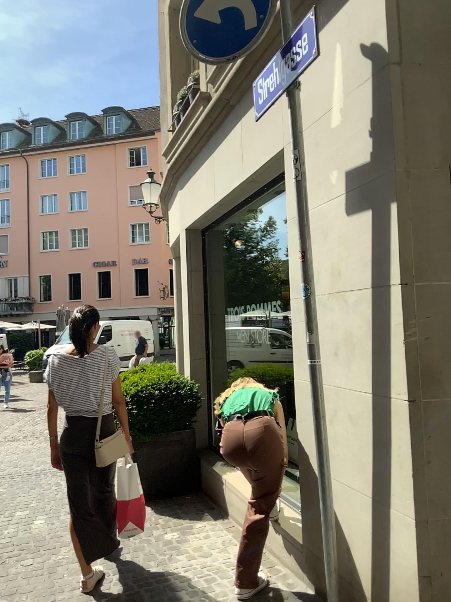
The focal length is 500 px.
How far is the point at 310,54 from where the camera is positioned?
2.13 metres

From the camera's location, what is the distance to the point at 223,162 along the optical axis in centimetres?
395

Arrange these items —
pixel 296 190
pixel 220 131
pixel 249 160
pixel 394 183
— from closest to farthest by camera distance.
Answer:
pixel 394 183 → pixel 296 190 → pixel 249 160 → pixel 220 131

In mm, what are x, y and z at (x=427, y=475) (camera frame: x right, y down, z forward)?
(783, 683, 1942)

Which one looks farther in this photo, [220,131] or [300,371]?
[220,131]

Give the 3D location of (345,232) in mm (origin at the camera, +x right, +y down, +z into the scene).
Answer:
(560, -313, 2350)

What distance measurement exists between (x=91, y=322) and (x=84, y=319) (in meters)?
0.05

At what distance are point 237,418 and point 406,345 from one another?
1151 mm

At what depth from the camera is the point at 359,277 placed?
2.24m

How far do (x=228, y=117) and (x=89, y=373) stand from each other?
2.16 metres

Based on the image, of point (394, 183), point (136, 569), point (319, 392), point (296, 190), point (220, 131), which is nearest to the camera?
point (394, 183)

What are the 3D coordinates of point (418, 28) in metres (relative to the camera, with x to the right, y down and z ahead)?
(0.80, -1.13, 2.08)

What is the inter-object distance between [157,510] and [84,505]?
1.37 metres

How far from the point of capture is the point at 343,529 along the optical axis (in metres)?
2.42

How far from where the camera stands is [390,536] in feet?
6.80

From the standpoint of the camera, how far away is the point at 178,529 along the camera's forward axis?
3.74 metres

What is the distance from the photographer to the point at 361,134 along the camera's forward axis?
7.32ft

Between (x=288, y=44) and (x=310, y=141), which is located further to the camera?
(x=310, y=141)

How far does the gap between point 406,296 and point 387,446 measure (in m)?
0.63

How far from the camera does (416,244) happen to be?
200 centimetres

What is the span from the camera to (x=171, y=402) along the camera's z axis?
15.2 ft

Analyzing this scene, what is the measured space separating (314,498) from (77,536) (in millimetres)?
1439
